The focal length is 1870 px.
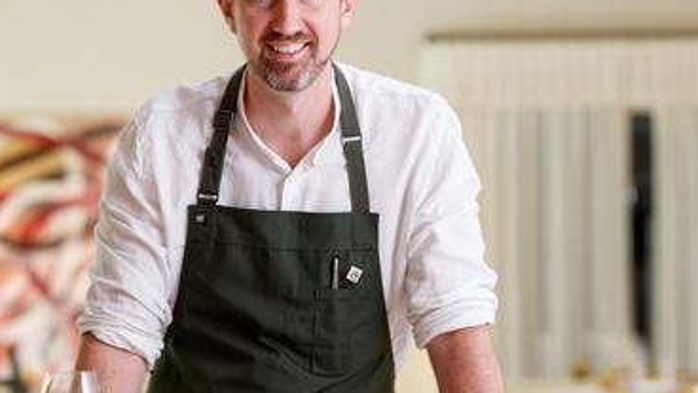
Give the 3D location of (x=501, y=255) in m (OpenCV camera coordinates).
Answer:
(0.88, 0.34, 10.87)

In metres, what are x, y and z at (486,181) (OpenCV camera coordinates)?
(0.79, -0.09, 10.86)

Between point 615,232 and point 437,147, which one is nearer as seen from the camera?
point 437,147

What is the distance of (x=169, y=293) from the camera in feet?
8.73

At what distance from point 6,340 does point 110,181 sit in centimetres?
860

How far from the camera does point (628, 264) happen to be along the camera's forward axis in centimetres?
1104

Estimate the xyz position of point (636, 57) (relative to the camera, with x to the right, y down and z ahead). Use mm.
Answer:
(1670, -805, 11014)

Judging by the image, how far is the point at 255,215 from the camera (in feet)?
8.66

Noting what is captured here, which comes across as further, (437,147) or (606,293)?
(606,293)

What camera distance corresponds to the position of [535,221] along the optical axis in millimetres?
10931

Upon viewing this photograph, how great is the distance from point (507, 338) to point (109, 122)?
2690 mm

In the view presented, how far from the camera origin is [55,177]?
11115 mm

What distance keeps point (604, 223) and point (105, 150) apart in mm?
2973

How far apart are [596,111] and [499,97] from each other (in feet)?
1.91

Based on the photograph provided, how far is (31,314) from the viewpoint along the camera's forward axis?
11.1m

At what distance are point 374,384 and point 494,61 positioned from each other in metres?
8.36

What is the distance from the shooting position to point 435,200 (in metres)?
2.67

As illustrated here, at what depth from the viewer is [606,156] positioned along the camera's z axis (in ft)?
36.0

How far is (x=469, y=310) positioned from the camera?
2603 mm

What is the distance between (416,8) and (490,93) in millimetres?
708

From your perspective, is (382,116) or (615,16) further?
(615,16)
